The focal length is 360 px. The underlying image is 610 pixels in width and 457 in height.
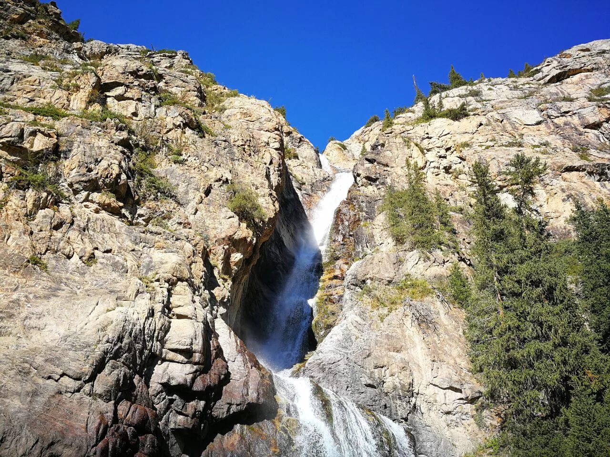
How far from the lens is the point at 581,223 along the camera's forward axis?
23.6 metres

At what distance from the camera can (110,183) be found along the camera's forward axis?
16.4 m

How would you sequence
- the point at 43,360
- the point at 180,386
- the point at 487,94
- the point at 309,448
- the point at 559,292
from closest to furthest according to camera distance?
1. the point at 43,360
2. the point at 180,386
3. the point at 309,448
4. the point at 559,292
5. the point at 487,94

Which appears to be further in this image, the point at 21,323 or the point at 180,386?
the point at 180,386

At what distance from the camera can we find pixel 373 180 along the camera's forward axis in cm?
3544

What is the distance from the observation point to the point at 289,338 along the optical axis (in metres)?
27.0

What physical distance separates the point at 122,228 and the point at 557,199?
3019 cm

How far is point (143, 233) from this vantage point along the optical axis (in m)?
16.2

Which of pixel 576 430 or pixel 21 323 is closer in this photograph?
pixel 21 323

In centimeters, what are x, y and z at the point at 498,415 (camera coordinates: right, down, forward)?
(964, 933, 1805)

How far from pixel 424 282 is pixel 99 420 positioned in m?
19.3

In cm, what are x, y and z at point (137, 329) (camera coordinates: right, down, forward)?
(-545, 330, 1180)

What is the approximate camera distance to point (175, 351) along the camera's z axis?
41.8 feet

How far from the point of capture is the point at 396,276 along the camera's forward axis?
24.9m

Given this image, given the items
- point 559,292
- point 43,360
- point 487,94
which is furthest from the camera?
point 487,94

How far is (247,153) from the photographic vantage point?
86.9 feet

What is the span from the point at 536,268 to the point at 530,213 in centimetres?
1132

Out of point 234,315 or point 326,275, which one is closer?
point 234,315

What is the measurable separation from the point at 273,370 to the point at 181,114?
17881mm

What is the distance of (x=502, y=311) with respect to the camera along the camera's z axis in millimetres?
19078

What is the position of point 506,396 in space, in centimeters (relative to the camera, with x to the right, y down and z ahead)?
(1008, 841, 1817)

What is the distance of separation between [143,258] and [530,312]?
59.4ft

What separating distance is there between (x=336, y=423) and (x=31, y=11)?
36.4 m
